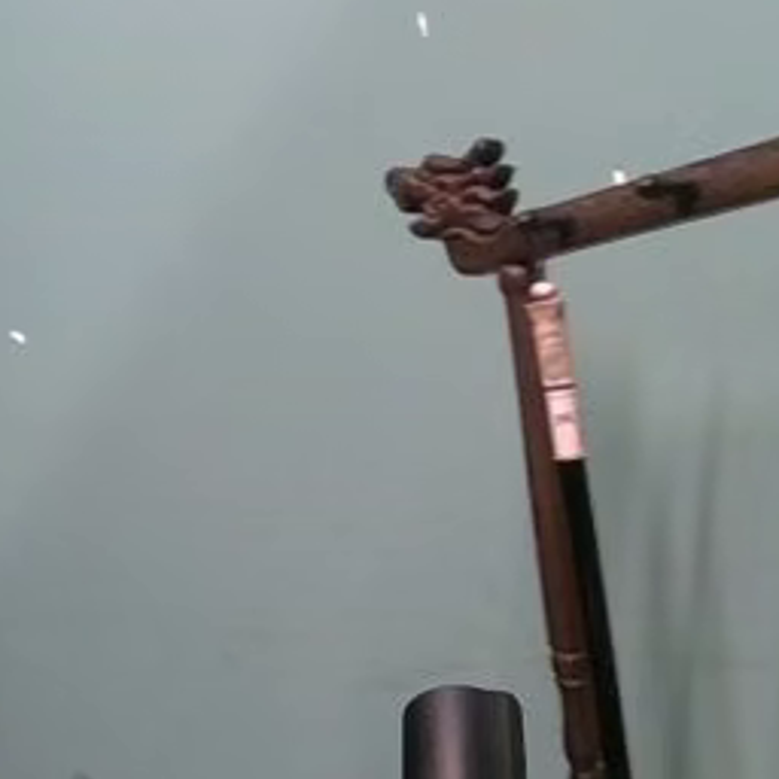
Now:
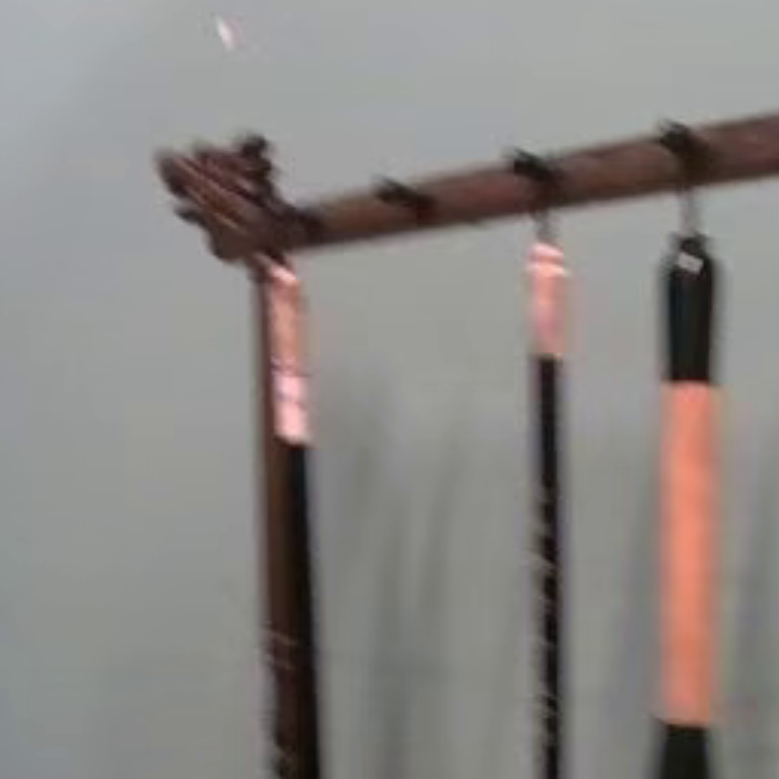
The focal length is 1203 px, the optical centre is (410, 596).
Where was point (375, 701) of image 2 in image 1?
[652, 691]
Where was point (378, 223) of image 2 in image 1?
[636, 218]
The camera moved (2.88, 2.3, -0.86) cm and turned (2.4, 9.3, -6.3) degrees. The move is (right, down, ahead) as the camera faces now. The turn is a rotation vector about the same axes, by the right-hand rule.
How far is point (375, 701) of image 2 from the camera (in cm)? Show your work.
Match in image 1: (652, 691)
Lens distortion: small
With the camera's turn undone = (652, 691) rotated by (-2.4, -9.3, 6.3) degrees = (440, 755)
Disparity in x = 440 - 375 = 65 px
Pixels from centre = 440 - 410 = 30 px
Depth = (focal length * move right - pixels from centre * move ahead) / disparity = (1203 * 2.88 - 30 * (-0.86)) / 65 = (3464.64 - (-25.8)) / 65 = 3490.44 / 65 = 53.7 cm
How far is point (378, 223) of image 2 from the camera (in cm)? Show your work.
Match in image 1: (636, 218)
Lens distortion: small
With the camera's turn undone = (636, 218) rotated by (-2.4, -9.3, 6.3) degrees = (473, 295)
Disparity in x = 473 - 378 = 95 px
Pixels from centre = 473 - 410 = 63 px
Depth = (focal length * move right - pixels from centre * move ahead) / disparity = (1203 * 2.88 - 63 * (-0.86)) / 95 = (3464.64 - (-54.18)) / 95 = 3518.82 / 95 = 37.0 cm
